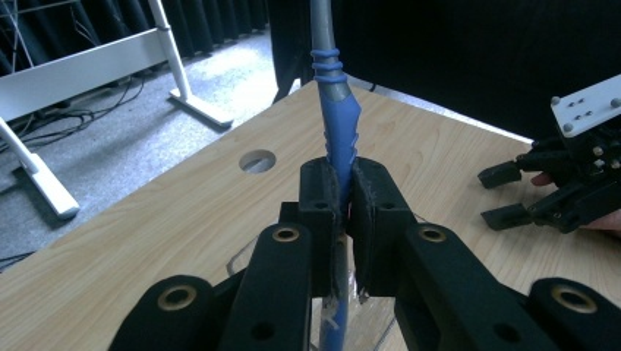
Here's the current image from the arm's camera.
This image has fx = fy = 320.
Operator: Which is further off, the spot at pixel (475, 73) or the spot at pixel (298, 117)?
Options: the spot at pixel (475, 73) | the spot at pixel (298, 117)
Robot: the spot at pixel (475, 73)
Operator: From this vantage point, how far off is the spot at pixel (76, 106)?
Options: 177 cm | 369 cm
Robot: 177 cm
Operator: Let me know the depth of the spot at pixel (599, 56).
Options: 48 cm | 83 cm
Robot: 83 cm
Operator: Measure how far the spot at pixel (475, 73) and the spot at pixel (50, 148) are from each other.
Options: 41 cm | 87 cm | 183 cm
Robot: 183 cm
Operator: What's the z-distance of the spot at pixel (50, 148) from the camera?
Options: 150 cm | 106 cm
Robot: 150 cm
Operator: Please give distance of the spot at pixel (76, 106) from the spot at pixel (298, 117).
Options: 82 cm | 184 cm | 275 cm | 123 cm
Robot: 184 cm
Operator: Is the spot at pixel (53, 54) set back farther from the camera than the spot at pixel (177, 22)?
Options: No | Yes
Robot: No
